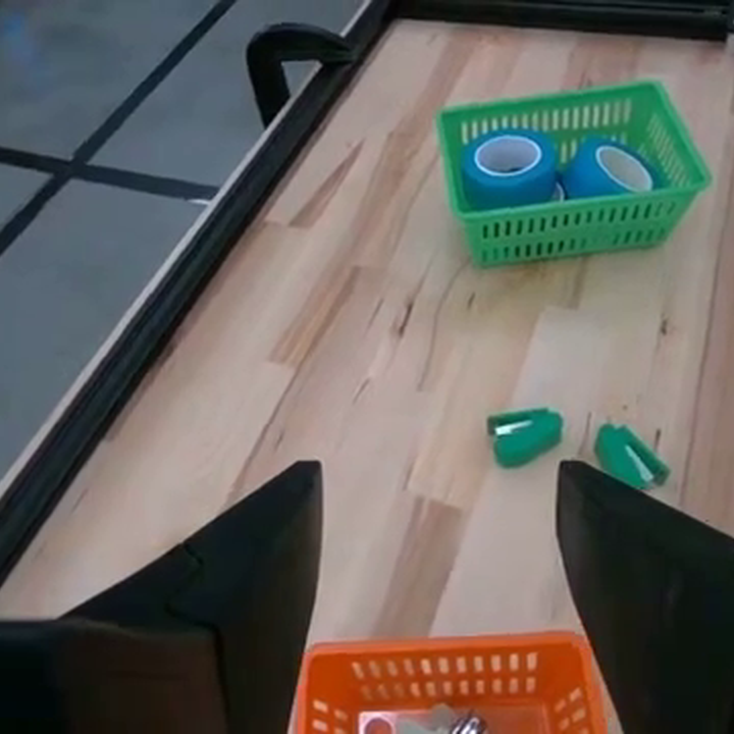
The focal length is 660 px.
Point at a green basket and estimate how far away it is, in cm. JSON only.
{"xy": [626, 113], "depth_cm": 45.2}
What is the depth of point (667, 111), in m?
0.421
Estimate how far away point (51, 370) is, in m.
1.590
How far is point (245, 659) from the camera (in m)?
0.064
